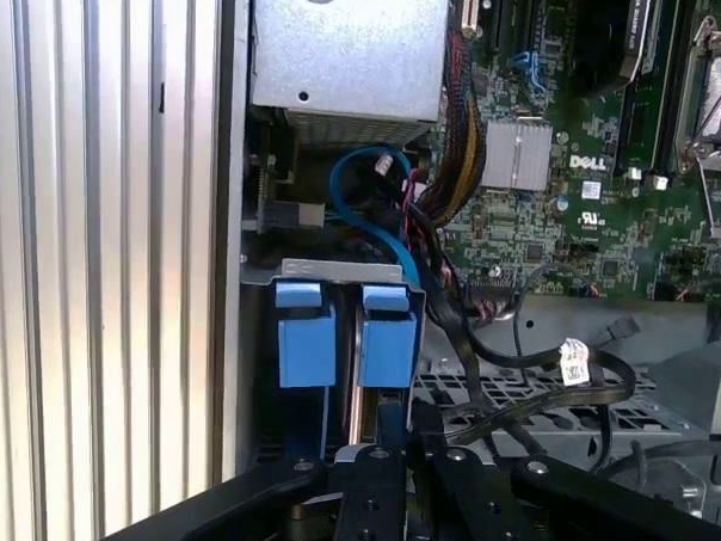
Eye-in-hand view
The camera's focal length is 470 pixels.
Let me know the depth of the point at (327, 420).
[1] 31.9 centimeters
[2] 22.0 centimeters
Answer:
2
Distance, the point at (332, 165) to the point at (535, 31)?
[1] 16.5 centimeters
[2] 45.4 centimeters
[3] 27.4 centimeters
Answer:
1
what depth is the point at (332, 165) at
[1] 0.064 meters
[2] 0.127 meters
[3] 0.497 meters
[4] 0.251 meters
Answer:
4
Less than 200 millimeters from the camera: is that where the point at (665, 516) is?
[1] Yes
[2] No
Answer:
1
